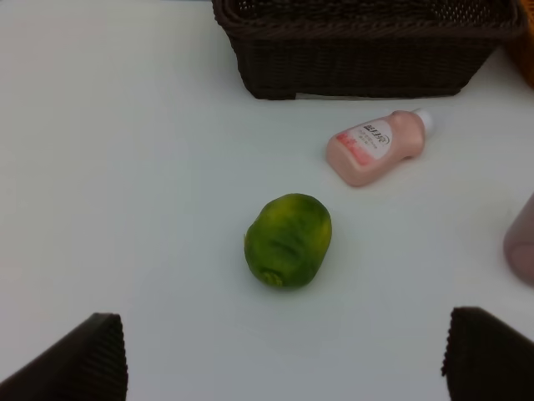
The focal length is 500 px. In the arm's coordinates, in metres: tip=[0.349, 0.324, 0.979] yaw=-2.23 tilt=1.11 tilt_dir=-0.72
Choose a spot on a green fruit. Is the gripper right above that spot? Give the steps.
Green fruit: pixel (289, 241)
Going straight down, the gripper lands: below the picture
Error right in the picture ≈ 0.032 m
Error up in the picture ≈ 0.154 m
Picture right, in the arm's axes = (cos(yaw), sin(yaw)) = (cos(-2.23), sin(-2.23)) = (-0.612, -0.790)
Picture up, in the arm's axes = (-sin(yaw), cos(yaw)) = (0.790, -0.612)
Move = error right × picture right + error up × picture up = 0.032 × (-0.612, -0.790) + 0.154 × (0.790, -0.612) = (0.102, -0.120) m
Goal = tip + move = (0.349, 0.324) + (0.102, -0.120) = (0.451, 0.204) m
Distance to move = √(0.102² + (-0.120)²) = 0.157 m
Lined up (within 0.02 m)? 0.157 ≥ 0.02, so no
